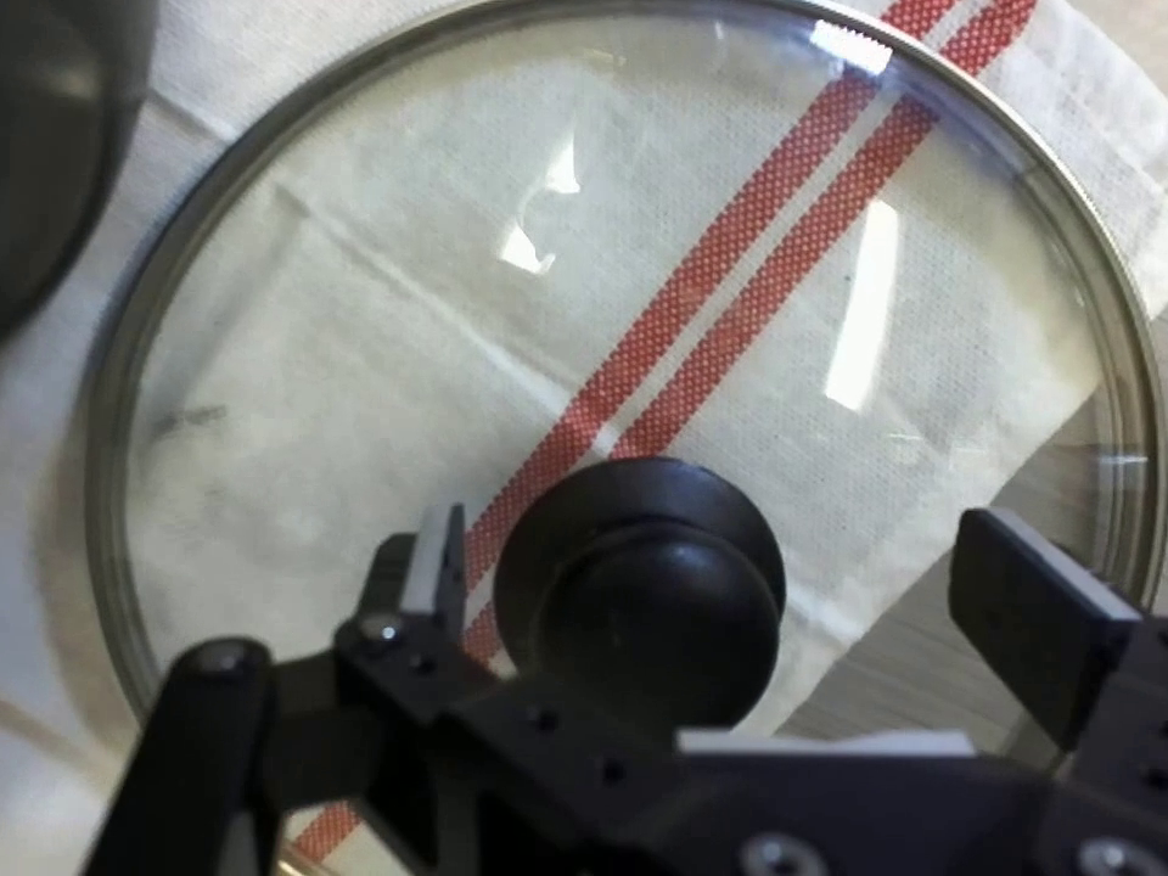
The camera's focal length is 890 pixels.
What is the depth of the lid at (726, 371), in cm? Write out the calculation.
Physical size ≈ 24.0 cm
Edges: (106, 361), (1155, 378)
Apparent size = √((1155 − 106)² + (378 − 361)²) = 1049 px
Depth = focal length × physical size ÷ apparent size = 890 × 24.0 ÷ 1049 = 20.4 cm
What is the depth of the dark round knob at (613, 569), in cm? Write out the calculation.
Physical size ≈ 5.8 cm
Edges: (519, 522), (776, 650)
Apparent size = √((776 − 519)² + (650 − 522)²) = 287 px
Depth = focal length × physical size ÷ apparent size = 890 × 5.8 ÷ 287 = 18.0 cm
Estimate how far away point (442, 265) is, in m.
0.199
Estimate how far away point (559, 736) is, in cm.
9.0
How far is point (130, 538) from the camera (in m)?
0.214
